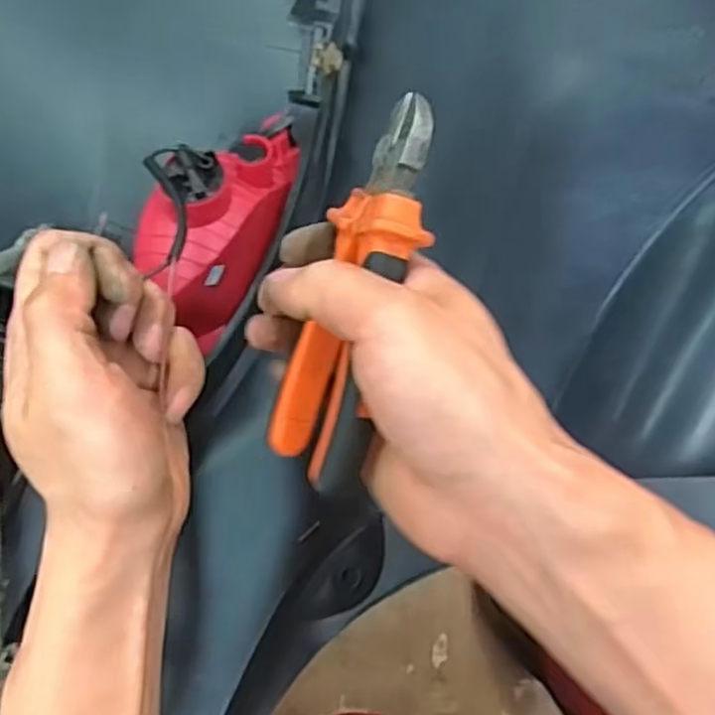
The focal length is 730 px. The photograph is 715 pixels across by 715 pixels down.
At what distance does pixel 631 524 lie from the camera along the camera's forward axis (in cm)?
22.8

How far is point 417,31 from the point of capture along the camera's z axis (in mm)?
414

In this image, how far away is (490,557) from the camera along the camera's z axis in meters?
0.243

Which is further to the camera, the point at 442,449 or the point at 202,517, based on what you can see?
the point at 202,517

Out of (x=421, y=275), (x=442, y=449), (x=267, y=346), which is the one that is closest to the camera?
(x=442, y=449)

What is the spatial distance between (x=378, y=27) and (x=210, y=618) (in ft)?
1.233

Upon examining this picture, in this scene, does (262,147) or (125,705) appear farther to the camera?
(262,147)

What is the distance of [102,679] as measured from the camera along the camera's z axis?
0.281 m

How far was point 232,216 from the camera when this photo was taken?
1.363ft

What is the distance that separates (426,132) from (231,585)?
32.7cm

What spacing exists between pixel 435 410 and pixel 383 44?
276mm

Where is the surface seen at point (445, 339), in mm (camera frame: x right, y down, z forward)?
(28, -6, 237)

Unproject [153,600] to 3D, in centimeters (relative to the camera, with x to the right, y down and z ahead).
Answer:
(-8.4, 10.0, 30.3)

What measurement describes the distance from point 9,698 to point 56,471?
0.090 meters

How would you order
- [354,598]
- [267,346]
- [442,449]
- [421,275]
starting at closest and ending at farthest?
1. [442,449]
2. [421,275]
3. [267,346]
4. [354,598]

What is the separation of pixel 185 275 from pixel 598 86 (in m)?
0.249

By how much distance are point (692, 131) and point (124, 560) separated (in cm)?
34.6

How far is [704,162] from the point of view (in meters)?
0.389

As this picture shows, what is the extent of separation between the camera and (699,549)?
0.228 metres

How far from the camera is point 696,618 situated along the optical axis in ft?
0.731

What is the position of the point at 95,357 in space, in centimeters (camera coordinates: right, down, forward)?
(-9.7, 0.0, 27.1)

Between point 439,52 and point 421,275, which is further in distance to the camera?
point 439,52

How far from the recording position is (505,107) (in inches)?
16.36
